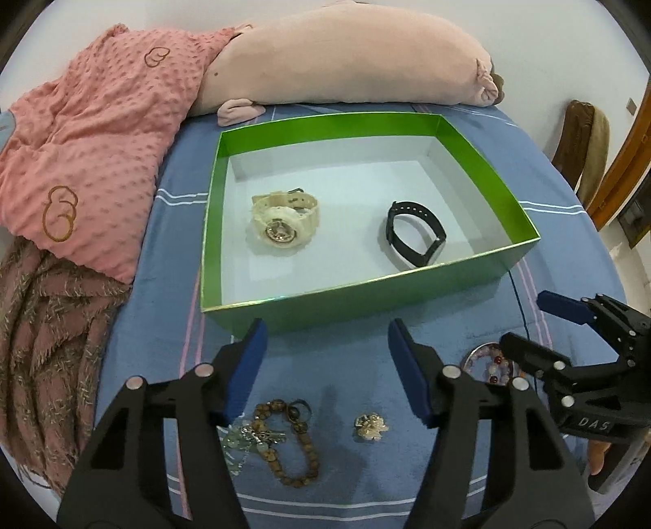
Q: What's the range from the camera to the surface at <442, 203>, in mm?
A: I'd estimate 273 mm.
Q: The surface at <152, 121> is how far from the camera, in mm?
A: Roughly 275 mm.
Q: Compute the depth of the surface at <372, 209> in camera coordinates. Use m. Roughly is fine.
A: Around 0.27 m.
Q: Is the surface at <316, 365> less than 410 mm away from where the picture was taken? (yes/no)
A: yes
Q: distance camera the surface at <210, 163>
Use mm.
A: Looks like 318 mm.
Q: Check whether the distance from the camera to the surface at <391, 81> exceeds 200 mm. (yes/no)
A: yes
